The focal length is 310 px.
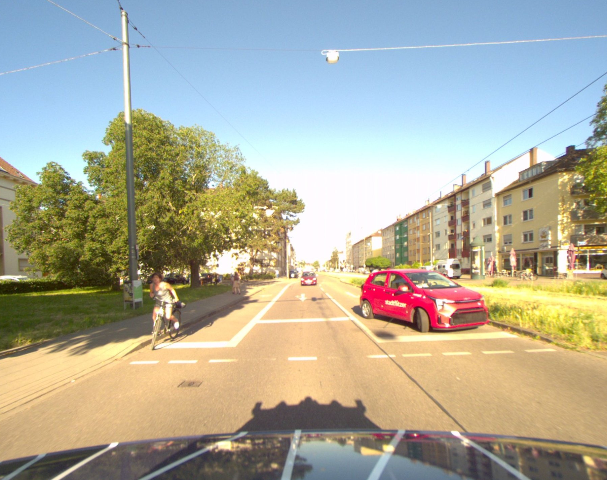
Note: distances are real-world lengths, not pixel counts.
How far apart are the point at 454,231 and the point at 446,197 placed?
7.23 metres

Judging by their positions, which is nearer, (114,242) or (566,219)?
(114,242)

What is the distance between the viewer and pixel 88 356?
5.84 meters

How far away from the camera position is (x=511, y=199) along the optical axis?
1805 inches

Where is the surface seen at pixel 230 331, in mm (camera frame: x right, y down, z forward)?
(-2121, 2655, 8592)

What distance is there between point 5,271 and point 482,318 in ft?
176

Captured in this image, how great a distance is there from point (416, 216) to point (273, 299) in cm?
6968

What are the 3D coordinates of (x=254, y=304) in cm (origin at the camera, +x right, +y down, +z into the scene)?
(-259, 343, 1588)

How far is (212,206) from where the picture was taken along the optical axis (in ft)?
64.1

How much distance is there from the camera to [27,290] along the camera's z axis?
78.5 feet

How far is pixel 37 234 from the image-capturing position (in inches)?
916

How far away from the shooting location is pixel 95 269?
19.8 meters

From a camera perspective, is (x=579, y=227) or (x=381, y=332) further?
(x=579, y=227)

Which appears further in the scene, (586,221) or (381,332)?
(586,221)

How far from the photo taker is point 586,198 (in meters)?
36.1

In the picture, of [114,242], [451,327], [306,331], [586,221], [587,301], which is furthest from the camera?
[586,221]

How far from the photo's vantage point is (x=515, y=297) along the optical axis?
45.3 feet

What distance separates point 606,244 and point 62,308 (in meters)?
49.9

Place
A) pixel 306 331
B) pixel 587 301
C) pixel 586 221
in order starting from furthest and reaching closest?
pixel 586 221 → pixel 587 301 → pixel 306 331

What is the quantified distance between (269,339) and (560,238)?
42.5 m

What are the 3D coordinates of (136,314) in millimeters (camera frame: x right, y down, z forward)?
(-6150, 2737, 10880)

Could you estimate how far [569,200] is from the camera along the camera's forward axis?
1441 inches

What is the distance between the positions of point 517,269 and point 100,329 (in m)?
50.7
